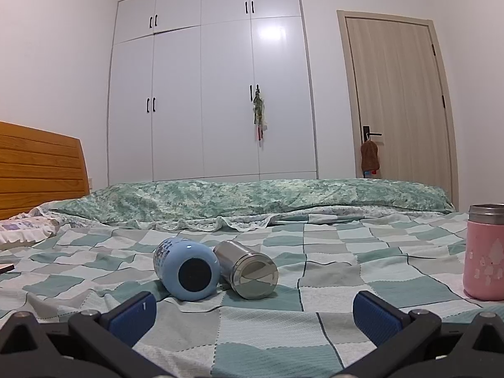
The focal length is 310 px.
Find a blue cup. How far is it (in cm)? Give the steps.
Position in the image: (187, 269)
Edge pixels: (178, 298), (192, 241)
Size in the image = sqrt((192 - 178)^2 + (298 - 241)^2) = 59 px
Physical size: about 8.1 cm
Distance = focal length * physical size / size in the image = 310 * 8.1 / 59 = 42.6 cm
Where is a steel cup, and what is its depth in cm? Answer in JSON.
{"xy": [247, 269], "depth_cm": 40.4}
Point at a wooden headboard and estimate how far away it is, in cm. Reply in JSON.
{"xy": [0, 167], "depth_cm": 115.2}
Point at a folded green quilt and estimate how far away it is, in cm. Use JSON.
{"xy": [257, 200], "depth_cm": 120.3}
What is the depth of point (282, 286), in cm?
43.7
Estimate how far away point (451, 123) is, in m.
2.192
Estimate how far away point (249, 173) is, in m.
2.350
